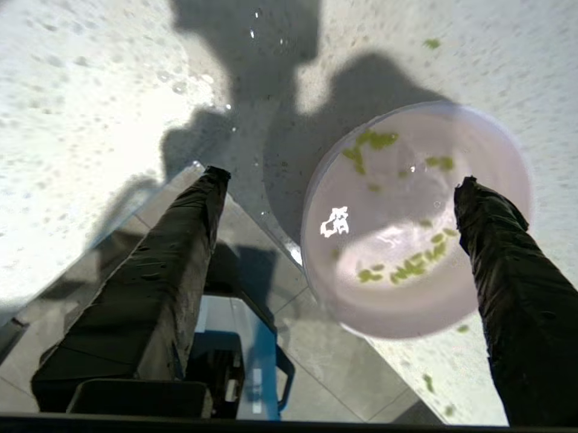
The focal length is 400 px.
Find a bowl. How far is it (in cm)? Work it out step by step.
Pixel: (394, 240)
Edge pixels: (343, 325), (474, 110)
Span in the image = √((474 - 343)² + (325 - 110)²) = 252 px
Physical span ≈ 13.2 cm
Depth = focal length · physical span / span in the image = 400 · 13.2 / 252 = 21.0 cm
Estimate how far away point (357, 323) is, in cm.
21.6
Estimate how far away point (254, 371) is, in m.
0.991
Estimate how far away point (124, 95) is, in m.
0.184
